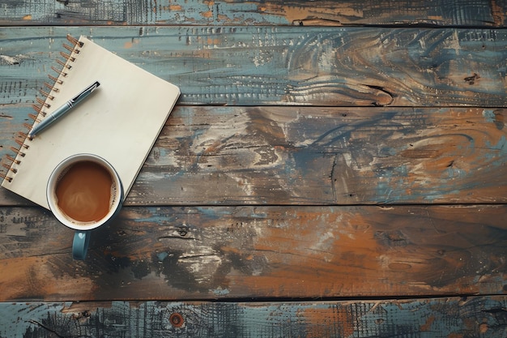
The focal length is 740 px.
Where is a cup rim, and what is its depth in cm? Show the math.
Location: (56, 177)
Edges: (77, 229), (87, 153)
Apparent size = √((87 - 77)² + (229 - 153)²) = 77 px
Real size ≈ 9.1 cm
Distance = focal length × real size / apparent size = 740 × 9.1 / 77 = 87.5 cm
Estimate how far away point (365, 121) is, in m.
0.98
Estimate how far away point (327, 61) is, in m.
0.99
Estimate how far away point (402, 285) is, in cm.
95.3
